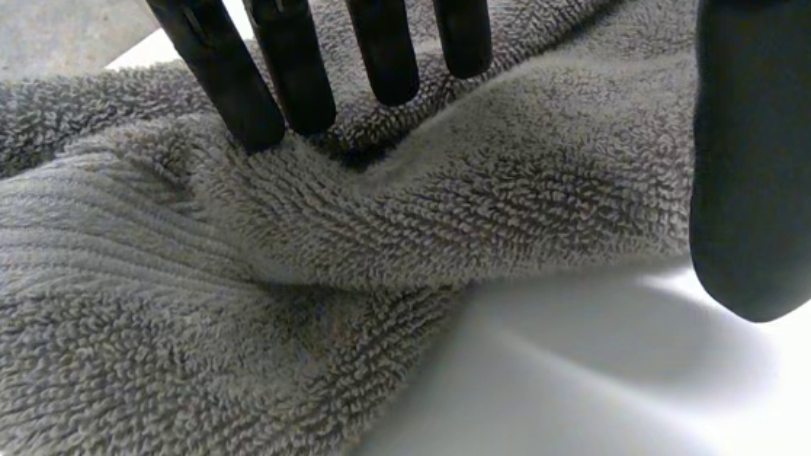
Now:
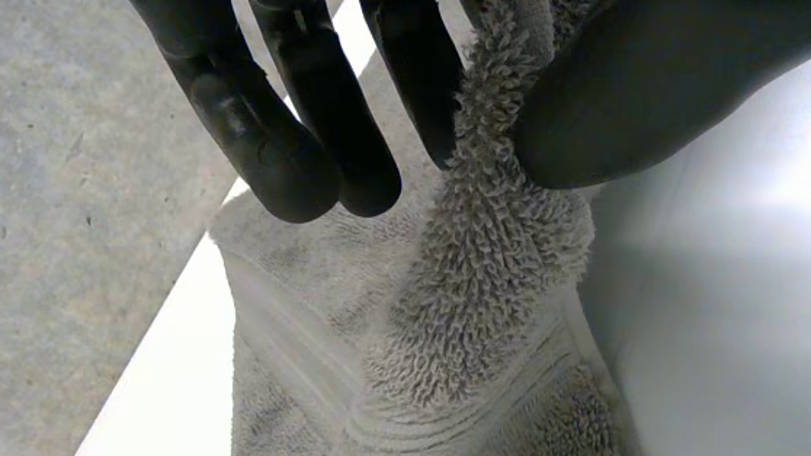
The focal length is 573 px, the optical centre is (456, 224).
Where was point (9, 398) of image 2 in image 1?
out of view
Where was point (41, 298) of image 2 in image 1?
out of view
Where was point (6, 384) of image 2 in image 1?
out of view
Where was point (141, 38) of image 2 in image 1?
out of view
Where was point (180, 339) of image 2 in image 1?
out of view
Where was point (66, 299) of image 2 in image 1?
out of view
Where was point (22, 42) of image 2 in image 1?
out of view
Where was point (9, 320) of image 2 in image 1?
out of view
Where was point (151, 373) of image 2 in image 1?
out of view
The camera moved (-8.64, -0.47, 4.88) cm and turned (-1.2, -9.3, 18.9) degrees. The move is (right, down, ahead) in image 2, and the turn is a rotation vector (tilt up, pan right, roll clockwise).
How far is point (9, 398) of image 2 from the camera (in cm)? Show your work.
Match in image 1: out of view, so can't triangulate
Depth ~ 52.1 cm
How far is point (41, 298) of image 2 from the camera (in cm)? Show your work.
Match in image 1: out of view, so can't triangulate
Depth ~ 53.1 cm
